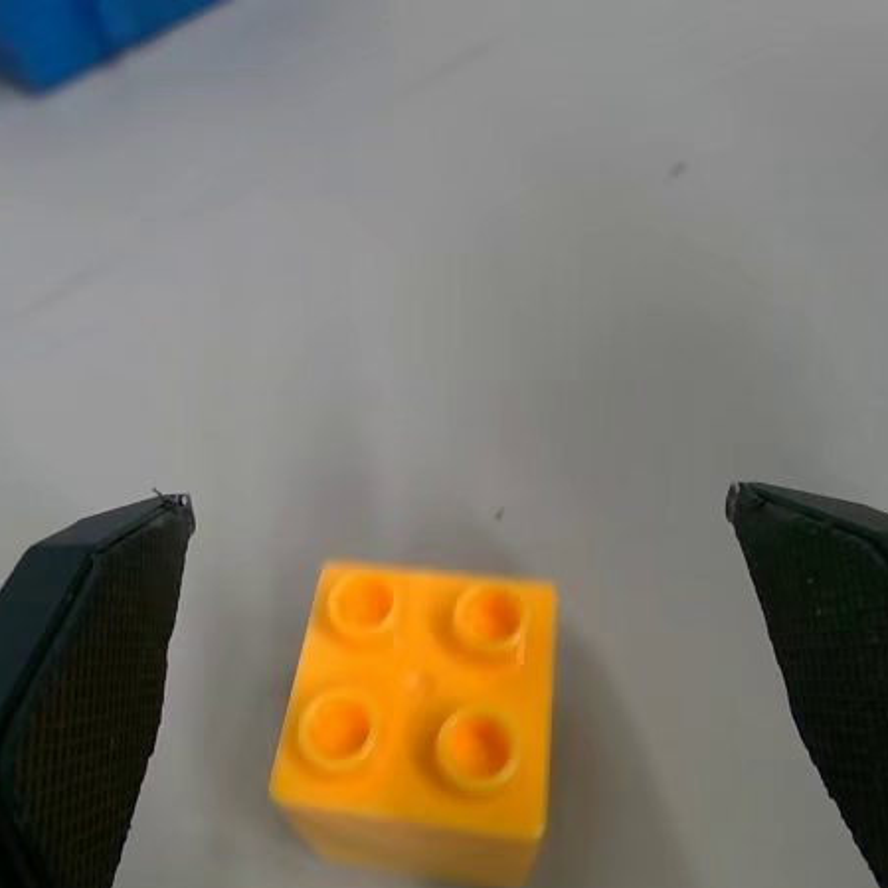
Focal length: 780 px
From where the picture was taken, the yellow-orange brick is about 107mm away.
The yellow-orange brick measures 36mm across.
